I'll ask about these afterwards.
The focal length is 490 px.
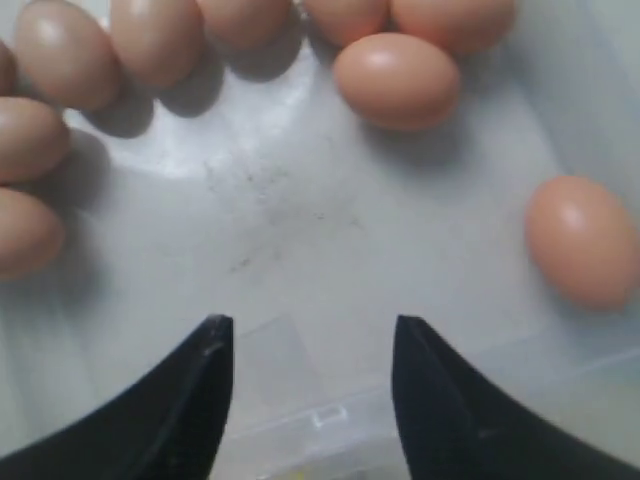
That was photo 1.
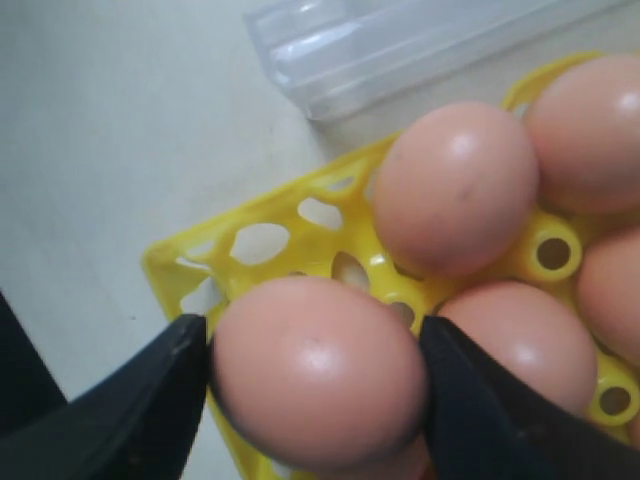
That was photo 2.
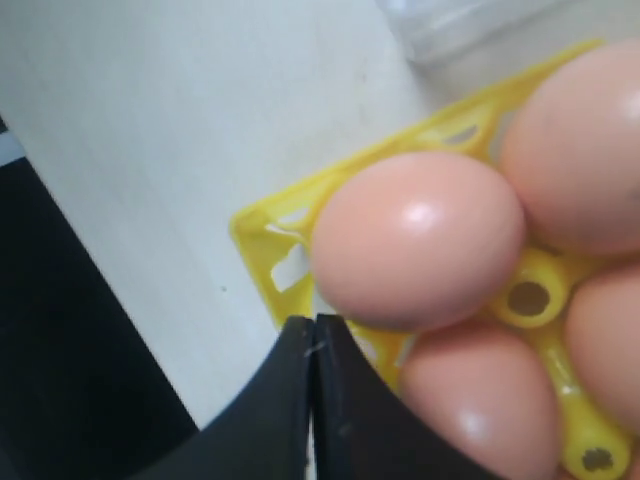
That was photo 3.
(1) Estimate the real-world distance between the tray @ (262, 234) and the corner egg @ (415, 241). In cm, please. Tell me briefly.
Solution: They're about 6.7 centimetres apart.
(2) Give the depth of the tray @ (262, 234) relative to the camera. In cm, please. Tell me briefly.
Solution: Roughly 15.9 centimetres from the viewpoint.
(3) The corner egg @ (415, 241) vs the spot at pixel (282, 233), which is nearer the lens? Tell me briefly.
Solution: The corner egg @ (415, 241), I think.
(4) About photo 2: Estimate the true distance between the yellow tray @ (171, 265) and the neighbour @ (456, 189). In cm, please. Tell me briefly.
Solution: 10.6 centimetres
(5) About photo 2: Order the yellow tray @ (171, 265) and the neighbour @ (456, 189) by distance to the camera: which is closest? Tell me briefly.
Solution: The neighbour is nearer.
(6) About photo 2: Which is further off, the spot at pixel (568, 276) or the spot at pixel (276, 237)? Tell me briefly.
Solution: The spot at pixel (276, 237) is more distant.
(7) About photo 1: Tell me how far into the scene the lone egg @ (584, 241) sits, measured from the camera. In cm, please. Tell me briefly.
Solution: 19.2 centimetres, roughly.
